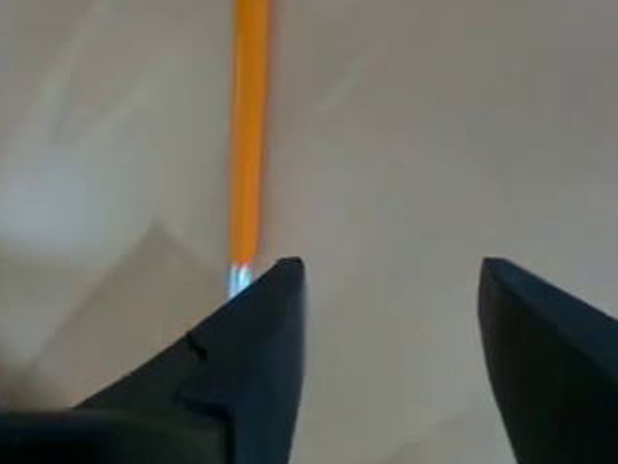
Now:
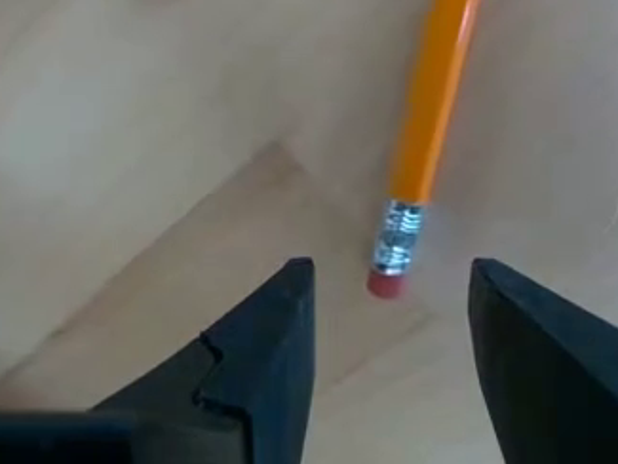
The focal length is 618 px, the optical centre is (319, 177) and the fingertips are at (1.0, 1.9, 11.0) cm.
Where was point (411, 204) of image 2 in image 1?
[244, 266]
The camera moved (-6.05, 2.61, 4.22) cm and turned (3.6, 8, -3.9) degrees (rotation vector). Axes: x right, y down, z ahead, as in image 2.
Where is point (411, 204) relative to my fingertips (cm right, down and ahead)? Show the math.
Same point in image 1: (244, 266)
Lens distortion: small
Corrected for the turn = (244, 266) rotated by (-3.6, -8, 3.9) degrees = (145, 301)
Parallax in x = 145 - 411 = -266 px
Pixels from centre = 145 - 319 = -174 px
Depth = (focal length * move right - pixels from centre * move ahead) / parallax = (618 * (-6.05) - (-174) * 4.22) / (-266) = (-3738.9 - (-734.28)) / (-266) = -3004.62 / (-266) = 11.3 cm
Right of the camera = (x - centre x) * depth / focal length = (411 - 319) * 11.3 / 618 = 1.7 cm
Down from the camera = (y - centre y) * depth / focal length = (204 - 177) * 11.3 / 618 = 0.5 cm
From the fingertips = (right, down, depth) - fingertips = (1.7, 0.5, 11.3) - (1.0, 1.9, 11.0) = (0.7, -1.4, 0.3) cm
Would the fingertips close on that exact spot? maybe
